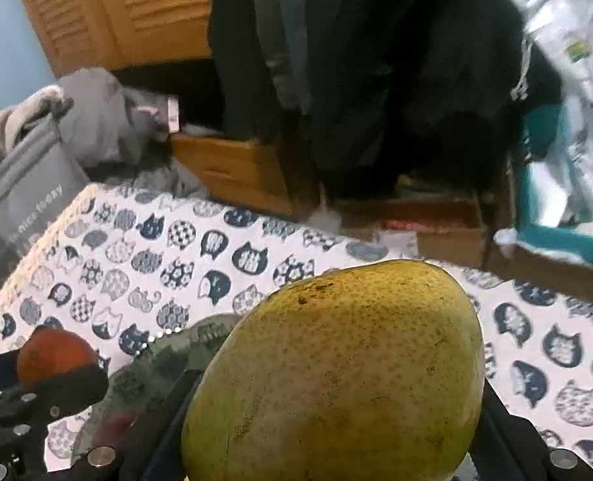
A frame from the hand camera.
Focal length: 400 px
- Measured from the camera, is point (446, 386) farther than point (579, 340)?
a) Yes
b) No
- b
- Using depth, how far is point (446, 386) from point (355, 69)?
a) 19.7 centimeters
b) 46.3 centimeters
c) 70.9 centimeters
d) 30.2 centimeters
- b
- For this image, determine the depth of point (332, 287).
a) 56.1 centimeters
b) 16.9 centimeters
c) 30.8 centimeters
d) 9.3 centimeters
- d
